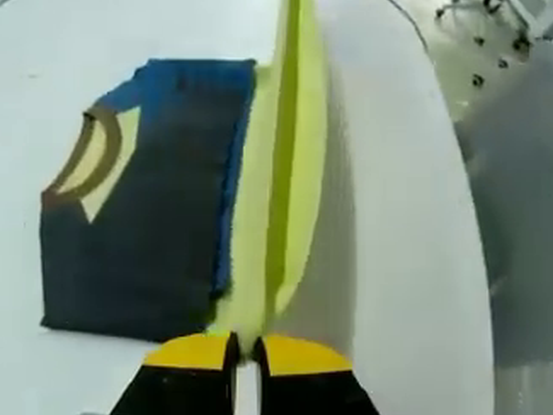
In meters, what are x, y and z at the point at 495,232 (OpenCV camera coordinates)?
(0.232, 0.031, 0.331)

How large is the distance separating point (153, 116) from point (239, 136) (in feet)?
0.346

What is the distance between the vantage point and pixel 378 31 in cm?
50.3

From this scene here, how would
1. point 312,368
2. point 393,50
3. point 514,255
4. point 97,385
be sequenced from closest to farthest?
point 312,368
point 97,385
point 514,255
point 393,50

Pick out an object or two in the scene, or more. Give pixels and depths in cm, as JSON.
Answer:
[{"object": "brown collar", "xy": [94, 153], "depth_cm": 35.8}, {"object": "garment", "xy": [145, 199], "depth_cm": 33.1}]

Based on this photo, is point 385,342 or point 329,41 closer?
point 385,342

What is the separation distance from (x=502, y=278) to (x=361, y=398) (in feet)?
1.023

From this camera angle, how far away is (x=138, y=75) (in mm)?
426

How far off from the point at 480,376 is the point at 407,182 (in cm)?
20.6

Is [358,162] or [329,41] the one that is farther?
[329,41]

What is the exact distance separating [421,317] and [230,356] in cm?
23.8

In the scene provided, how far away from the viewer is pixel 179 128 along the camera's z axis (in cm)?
37.8

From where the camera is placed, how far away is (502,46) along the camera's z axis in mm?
1951

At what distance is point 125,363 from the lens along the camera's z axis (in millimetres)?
255

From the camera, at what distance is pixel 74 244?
0.302 m

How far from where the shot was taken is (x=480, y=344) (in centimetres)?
26.9

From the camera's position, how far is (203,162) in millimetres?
356

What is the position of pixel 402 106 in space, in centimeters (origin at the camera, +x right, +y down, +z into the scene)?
(15.7, -12.1, 41.4)
